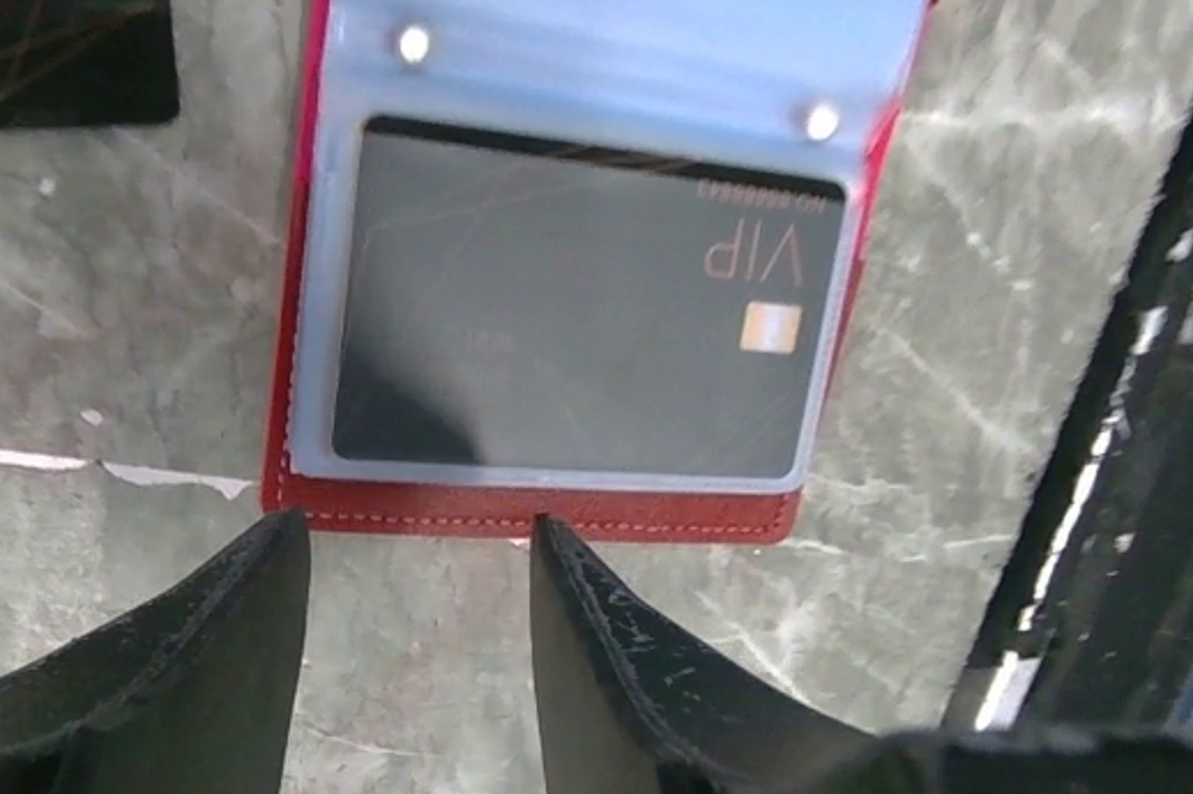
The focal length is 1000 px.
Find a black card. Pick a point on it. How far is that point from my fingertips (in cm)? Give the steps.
Where the fingertips would meet: pixel (417, 537), depth: about 14.9 cm
Black card: pixel (593, 286), depth: about 16.4 cm
Ahead = object depth - fingertip depth = 16.4 - 14.9 = 1.5 cm
Right of the fingertips: about 2.8 cm
Down from the fingertips: about -3.9 cm
Total distance = sqrt(ahead^2 + right^2 + down^2) = sqrt(1.5^2 + 2.8^2 + (-3.9)^2) = 5.0 cm
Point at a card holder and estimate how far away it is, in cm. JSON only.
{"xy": [593, 148], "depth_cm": 15.8}
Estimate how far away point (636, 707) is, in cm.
7.8
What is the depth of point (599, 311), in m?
0.165
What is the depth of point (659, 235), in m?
0.164
